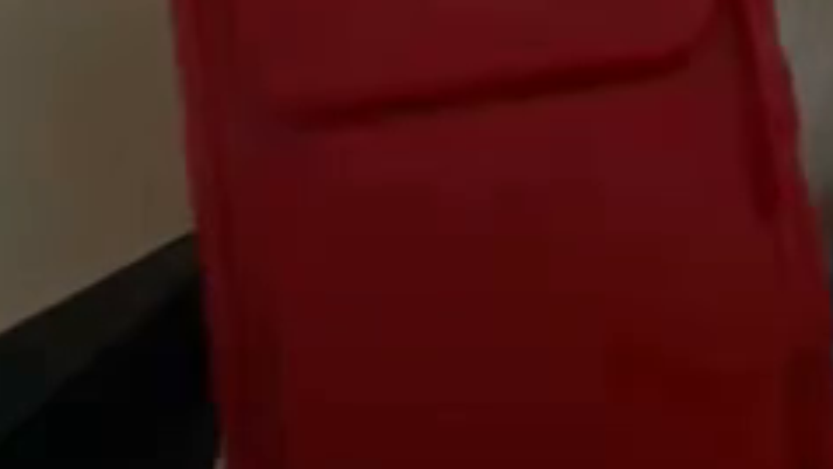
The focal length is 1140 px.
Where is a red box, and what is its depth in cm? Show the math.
Location: (495, 169)
Opposite edges: (196, 239), (796, 157)
Apparent span = sqrt((796 - 196)**2 + (239 - 157)**2) = 606 px
Physical span ~ 4.5 cm
Depth = focal length * physical span / apparent span = 1140 * 4.5 / 606 = 8.5 cm
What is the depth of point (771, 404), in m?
0.081
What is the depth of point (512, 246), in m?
0.083
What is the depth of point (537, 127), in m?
0.084
